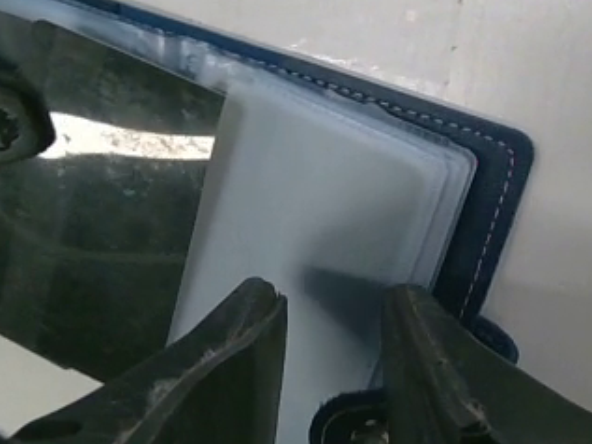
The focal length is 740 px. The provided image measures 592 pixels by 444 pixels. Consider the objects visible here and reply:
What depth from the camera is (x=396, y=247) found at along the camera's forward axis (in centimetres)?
15.6

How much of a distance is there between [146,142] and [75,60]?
0.027 metres

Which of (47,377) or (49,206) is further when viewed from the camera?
(47,377)

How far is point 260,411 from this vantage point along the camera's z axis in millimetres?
116

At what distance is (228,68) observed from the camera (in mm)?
170

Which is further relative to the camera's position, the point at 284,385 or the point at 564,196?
the point at 284,385

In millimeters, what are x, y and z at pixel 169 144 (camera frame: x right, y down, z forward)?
(-30, -18, 175)

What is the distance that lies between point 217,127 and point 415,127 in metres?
0.046

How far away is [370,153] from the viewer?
157 millimetres

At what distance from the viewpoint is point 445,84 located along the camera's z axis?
149 millimetres

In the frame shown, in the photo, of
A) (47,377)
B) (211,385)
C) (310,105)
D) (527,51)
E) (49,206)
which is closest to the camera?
(211,385)

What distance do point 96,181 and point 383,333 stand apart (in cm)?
8.5

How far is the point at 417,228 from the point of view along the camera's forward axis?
153 millimetres

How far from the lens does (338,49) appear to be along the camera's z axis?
157mm

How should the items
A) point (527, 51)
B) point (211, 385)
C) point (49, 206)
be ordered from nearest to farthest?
point (211, 385) → point (527, 51) → point (49, 206)

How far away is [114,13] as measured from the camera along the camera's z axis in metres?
0.179

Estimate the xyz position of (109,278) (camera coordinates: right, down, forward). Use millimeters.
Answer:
(-48, 15, 194)

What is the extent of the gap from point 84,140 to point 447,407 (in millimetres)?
133

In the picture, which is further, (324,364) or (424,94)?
(324,364)

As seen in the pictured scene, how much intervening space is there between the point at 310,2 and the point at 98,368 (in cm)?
11.4

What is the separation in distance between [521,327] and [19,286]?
13.7 cm

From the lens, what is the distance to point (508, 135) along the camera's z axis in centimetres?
14.6

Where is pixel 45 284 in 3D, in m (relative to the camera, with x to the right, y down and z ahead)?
(-0.068, 0.017, 0.206)
